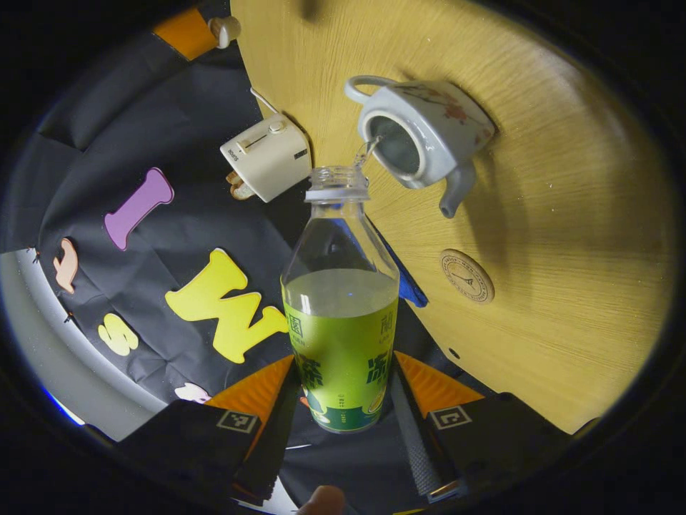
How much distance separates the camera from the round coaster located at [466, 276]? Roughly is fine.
27 cm
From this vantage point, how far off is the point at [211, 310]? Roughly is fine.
59 cm
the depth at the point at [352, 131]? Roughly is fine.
25 cm
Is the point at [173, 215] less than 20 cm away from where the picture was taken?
No
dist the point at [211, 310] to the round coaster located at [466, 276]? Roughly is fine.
66 cm
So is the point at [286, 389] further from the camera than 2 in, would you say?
Yes
